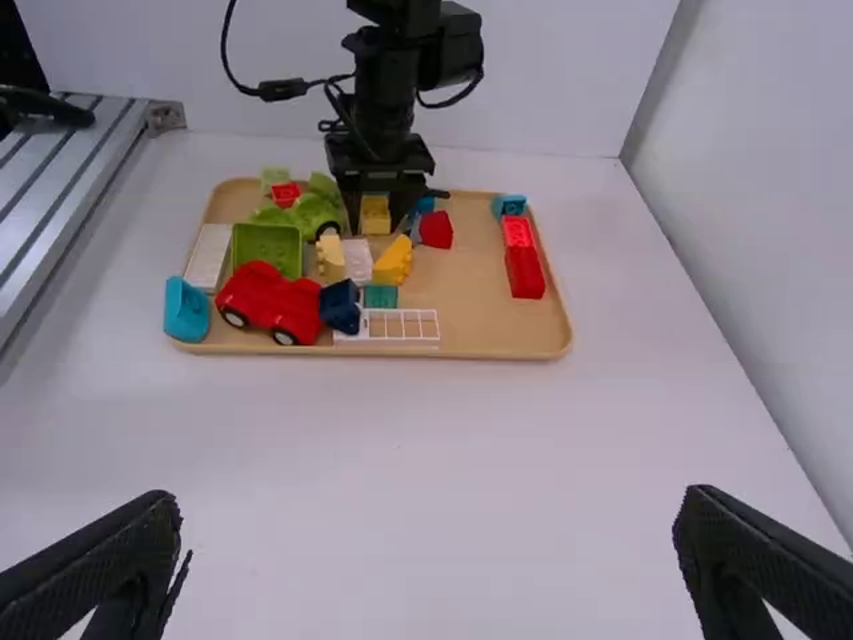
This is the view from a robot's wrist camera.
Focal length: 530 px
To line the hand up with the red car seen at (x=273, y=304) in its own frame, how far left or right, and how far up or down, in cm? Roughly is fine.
The alignment correction needed for the red car seen at (x=273, y=304) in the end effector's frame is 14 cm left and 11 cm down.
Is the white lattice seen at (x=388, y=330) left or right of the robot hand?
I'm going with left.
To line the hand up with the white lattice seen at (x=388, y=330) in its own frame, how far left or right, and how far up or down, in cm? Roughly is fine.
In the gripper's frame, pointing the fingers straight at the white lattice seen at (x=388, y=330) calls for a shift of 4 cm left and 14 cm down.
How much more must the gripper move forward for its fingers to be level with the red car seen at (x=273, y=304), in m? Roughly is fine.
0.35 m.
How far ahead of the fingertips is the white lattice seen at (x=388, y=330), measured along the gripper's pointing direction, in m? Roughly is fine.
The white lattice seen at (x=388, y=330) is 0.36 m ahead.
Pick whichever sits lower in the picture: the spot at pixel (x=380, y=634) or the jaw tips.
In the picture, the spot at pixel (x=380, y=634) appears lower than the jaw tips.
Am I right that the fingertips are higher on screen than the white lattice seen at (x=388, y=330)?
No.
